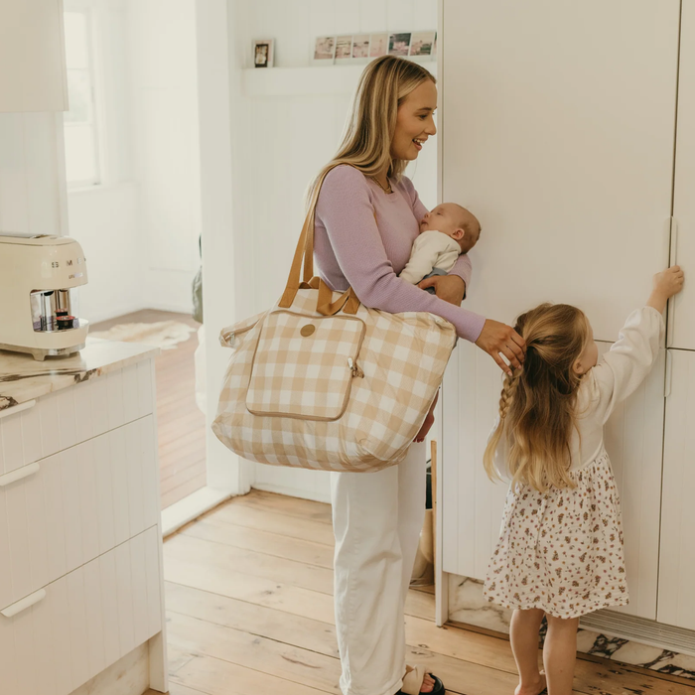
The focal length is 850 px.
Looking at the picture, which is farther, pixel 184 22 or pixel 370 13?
pixel 184 22

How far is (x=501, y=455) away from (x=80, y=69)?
506 cm

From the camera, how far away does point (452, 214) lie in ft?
6.32

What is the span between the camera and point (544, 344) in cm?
183

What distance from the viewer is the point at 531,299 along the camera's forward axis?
2111mm

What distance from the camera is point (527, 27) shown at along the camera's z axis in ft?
6.51

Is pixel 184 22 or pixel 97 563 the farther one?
pixel 184 22

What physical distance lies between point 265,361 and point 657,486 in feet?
3.37

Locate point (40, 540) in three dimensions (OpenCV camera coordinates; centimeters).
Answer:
(-64, 40, 177)

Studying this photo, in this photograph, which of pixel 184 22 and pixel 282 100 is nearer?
pixel 282 100

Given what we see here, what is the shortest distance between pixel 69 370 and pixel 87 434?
151mm

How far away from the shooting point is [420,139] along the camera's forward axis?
1.81 meters

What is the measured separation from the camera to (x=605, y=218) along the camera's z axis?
6.50 feet

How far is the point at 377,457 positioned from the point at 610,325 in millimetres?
751

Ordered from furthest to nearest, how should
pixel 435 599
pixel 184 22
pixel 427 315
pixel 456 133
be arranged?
pixel 184 22, pixel 435 599, pixel 456 133, pixel 427 315

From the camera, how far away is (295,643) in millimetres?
2342

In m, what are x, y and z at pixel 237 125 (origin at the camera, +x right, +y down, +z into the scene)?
(-0.40, -0.80, 3.07)

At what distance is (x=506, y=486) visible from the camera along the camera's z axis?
7.30ft

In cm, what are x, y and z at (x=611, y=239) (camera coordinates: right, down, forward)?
(62, -25, 198)

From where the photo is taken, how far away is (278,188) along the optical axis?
3088 millimetres

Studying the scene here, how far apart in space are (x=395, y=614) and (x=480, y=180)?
1.07 metres

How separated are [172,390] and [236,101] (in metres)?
1.98

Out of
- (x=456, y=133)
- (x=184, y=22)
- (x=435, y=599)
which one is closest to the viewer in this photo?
(x=456, y=133)
